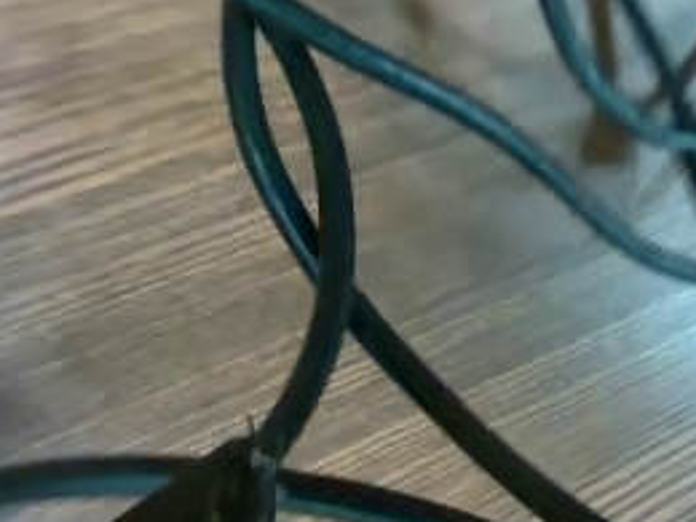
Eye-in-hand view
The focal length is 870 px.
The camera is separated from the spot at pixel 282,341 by 20.8 centimeters.
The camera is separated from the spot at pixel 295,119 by 19.3 centimeters.
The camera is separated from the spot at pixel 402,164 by 20.4 centimeters.
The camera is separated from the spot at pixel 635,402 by 24.6 centimeters.
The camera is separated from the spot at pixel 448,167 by 20.7 centimeters.
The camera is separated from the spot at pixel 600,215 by 22.4 centimeters.
